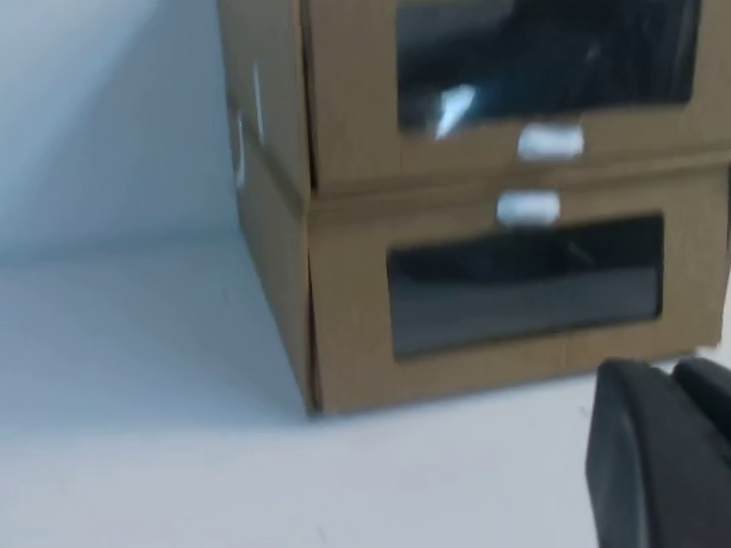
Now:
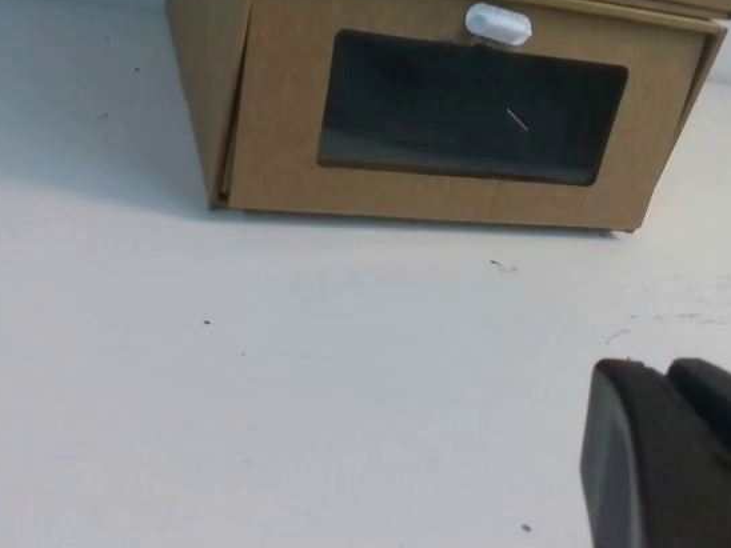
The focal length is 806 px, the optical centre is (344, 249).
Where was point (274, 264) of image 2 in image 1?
[375, 469]
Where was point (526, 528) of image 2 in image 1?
out of view
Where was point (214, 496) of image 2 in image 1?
out of view
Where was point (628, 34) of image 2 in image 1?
[652, 184]
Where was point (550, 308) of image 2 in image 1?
hidden
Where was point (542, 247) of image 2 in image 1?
hidden
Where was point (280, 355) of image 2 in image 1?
out of view
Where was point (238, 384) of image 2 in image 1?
out of view
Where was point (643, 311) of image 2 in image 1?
out of view
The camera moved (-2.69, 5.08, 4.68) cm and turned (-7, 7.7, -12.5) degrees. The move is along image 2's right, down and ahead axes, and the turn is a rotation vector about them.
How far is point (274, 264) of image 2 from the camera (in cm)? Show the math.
In image 1: (375, 469)
Lens distortion: small
Corrected for the turn = (375, 469) rotated by (7, -7.7, 12.5) degrees = (231, 358)
Disparity in y = 358 − 264 = 94 px
Pixels from centre = 358 − 249 = 109 px
Depth = (focal length × move down − pixels from centre × move ahead) / disparity = (806 × 5.08 − 109 × 4.68) / 94 = (4094.48 − 510.12) / 94 = 3584.36 / 94 = 38.1 cm
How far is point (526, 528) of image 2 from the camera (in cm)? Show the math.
In image 1: out of view, so can't triangulate
Estimated depth ≈ 29.5 cm
